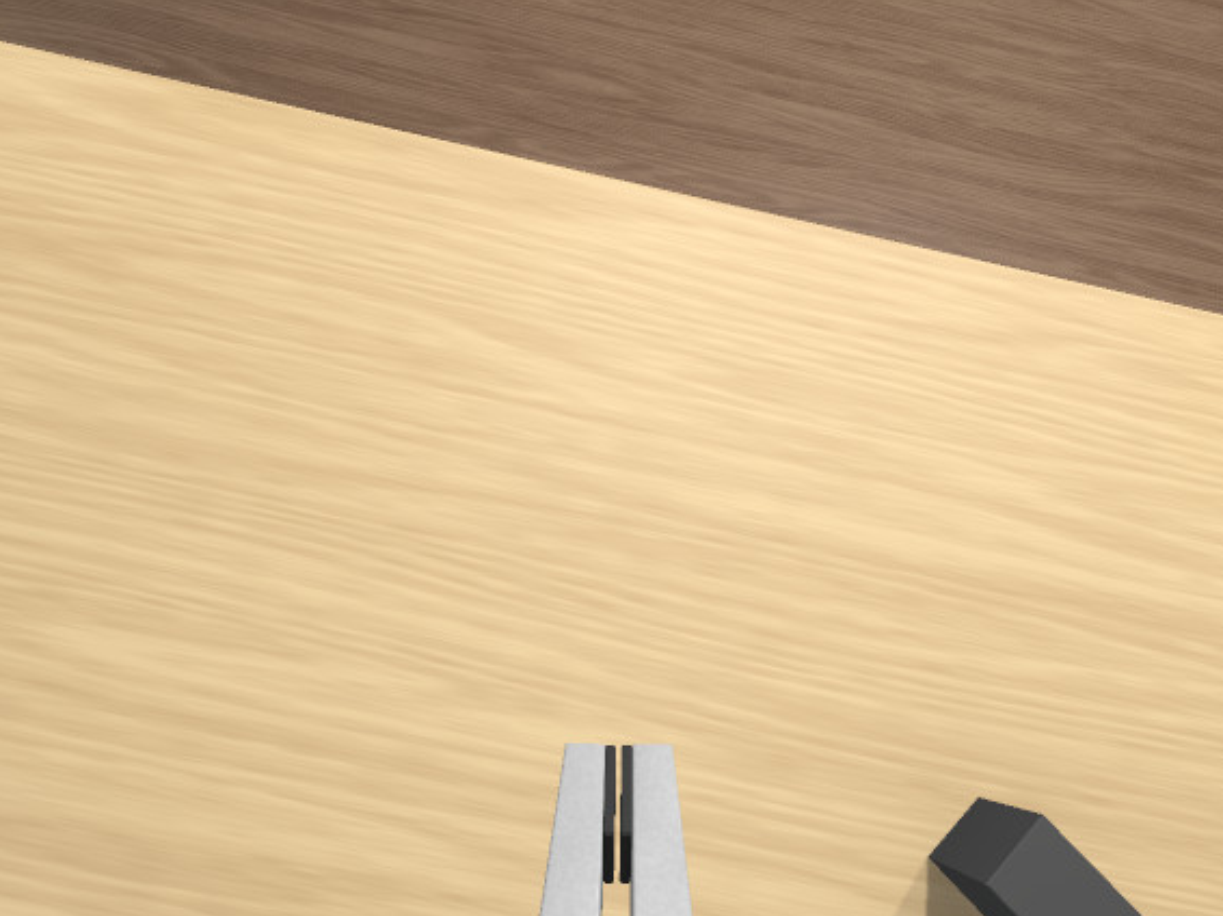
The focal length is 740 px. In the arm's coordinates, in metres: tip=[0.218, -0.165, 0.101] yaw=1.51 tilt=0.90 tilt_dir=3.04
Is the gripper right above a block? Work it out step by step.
Block: at (1036, 888)
Spot straight below the gripper: (604, 741)
Error right in the image ~ 0.103 m
Error up in the image ~ -0.031 m
Image right, in the arm's axes = (cos(yaw), sin(yaw)) = (cos(1.51), sin(1.51)) = (0.061, 0.998)
Image up, in the arm's axes = (-sin(yaw), cos(yaw)) = (-0.998, 0.061)
Move = error right * image right + error up * image up = 0.103 * (0.061, 0.998) + (-0.031) * (-0.998, 0.061) = (0.037, 0.101) m
Goal = tip + move = (0.218, -0.165) + (0.037, 0.101) = (0.255, -0.064) m
Distance to move = sqrt(0.037**2 + 0.101**2) = 0.108 m
Lined up (within 0.02 m)? 0.108 >= 0.02, so no
